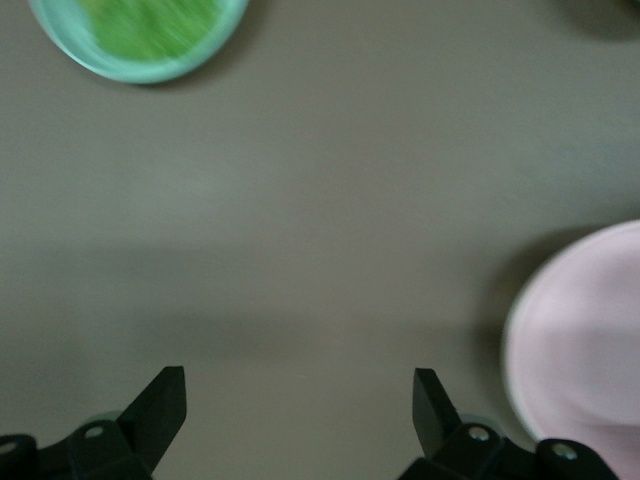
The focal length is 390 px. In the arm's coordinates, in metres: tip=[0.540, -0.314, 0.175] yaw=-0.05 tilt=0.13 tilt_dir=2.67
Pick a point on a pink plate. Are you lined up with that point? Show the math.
Pink plate: pixel (585, 345)
Going straight down, the gripper lands at: (335, 309)
Offset right in the image ~ 0.196 m
Offset up in the image ~ -0.025 m
Image right, in the arm's axes = (cos(yaw), sin(yaw)) = (cos(-0.05), sin(-0.05)) = (0.999, -0.050)
Image up, in the arm's axes = (-sin(yaw), cos(yaw)) = (0.050, 0.999)
Move = offset right * image right + offset up * image up = 0.196 * (0.999, -0.050) + (-0.025) * (0.050, 0.999) = (0.195, -0.035) m
Target = tip + move = (0.540, -0.314) + (0.195, -0.035) = (0.735, -0.349) m
Length of the move = sqrt(0.195**2 + (-0.035)**2) = 0.198 m
Lined up (within 0.02 m)? 0.198 >= 0.02, so no
